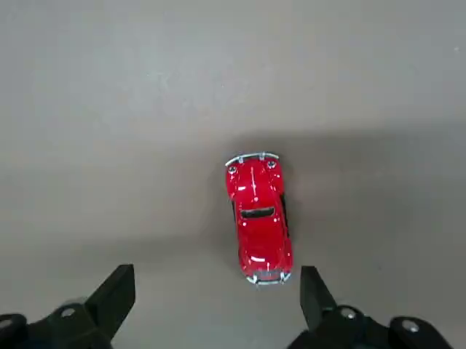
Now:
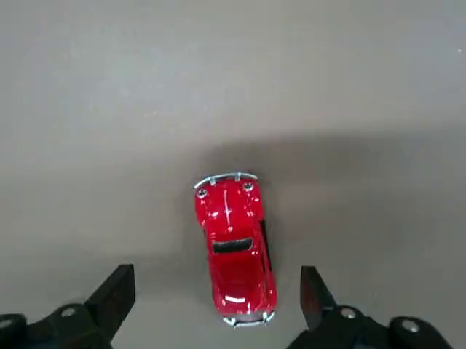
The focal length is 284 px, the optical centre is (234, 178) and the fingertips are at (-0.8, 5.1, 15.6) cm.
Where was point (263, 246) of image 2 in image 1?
[283, 216]
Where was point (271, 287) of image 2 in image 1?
[289, 251]
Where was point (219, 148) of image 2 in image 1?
[245, 138]
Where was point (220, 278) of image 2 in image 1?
[246, 240]
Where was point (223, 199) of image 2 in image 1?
[250, 175]
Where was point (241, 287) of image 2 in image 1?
[263, 248]
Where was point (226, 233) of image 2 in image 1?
[253, 202]
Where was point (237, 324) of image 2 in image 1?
[258, 282]
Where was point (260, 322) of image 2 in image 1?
[278, 281]
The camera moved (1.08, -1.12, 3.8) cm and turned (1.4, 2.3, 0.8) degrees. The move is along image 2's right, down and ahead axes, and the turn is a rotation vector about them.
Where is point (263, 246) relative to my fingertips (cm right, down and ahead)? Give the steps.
In image 1: (283, 216)
Lens distortion: small
With the camera's turn undone = (283, 216) rotated by (-1.4, -2.3, -0.8) degrees = (272, 222)
Disparity in y = 222 - 246 = -24 px
Pixels from centre = 222 - 178 = 44 px
Depth = (focal length * move down - pixels from centre * move ahead) / disparity = (284 * (-1.12) - 44 * 3.8) / (-24) = (-318.08 - 167.2) / (-24) = -485.28 / (-24) = 20.2 cm
Right of the camera = (x - centre x) * depth / focal length = (263 - 234) * 20.2 / 284 = 2.1 cm
Down from the camera = (y - centre y) * depth / focal length = (246 - 178) * 20.2 / 284 = 4.8 cm
Offset = (right, down, depth) - fingertips = (2.1, 4.8, 20.2) - (-0.8, 5.1, 15.6) = (2.9, -0.3, 4.6) cm
Is that point where the fingertips would close? no
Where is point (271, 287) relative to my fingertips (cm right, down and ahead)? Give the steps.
In image 1: (289, 251)
Lens distortion: small
With the camera's turn undone = (289, 251) rotated by (-1.4, -2.3, -0.8) degrees = (279, 257)
Disparity in y = 257 - 287 = -30 px
Pixels from centre = 257 - 178 = 79 px
Depth = (focal length * move down - pixels from centre * move ahead) / disparity = (284 * (-1.12) - 79 * 3.8) / (-30) = (-318.08 - 300.2) / (-30) = -618.28 / (-30) = 20.6 cm
Right of the camera = (x - centre x) * depth / focal length = (271 - 234) * 20.6 / 284 = 2.7 cm
Down from the camera = (y - centre y) * depth / focal length = (287 - 178) * 20.6 / 284 = 7.9 cm
Offset = (right, down, depth) - fingertips = (2.7, 7.9, 20.6) - (-0.8, 5.1, 15.6) = (3.5, 2.8, 5.0) cm
Is that point where the fingertips would close? no
